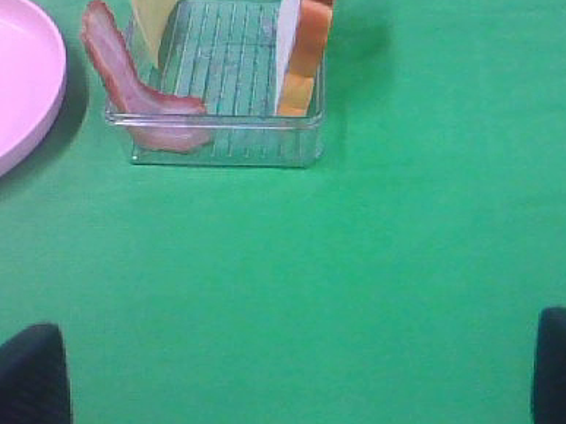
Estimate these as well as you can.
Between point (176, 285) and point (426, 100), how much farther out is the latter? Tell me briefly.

0.085 m behind.

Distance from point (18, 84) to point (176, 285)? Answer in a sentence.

They're about 0.200 m apart.

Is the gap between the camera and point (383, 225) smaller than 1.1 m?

yes

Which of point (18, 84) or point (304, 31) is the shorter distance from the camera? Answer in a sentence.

The closer one is point (304, 31).

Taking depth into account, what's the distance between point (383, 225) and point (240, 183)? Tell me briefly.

Estimated: 0.093 m.

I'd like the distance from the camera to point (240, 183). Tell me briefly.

0.455 m, roughly.

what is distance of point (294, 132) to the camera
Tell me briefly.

Approximately 0.446 m.

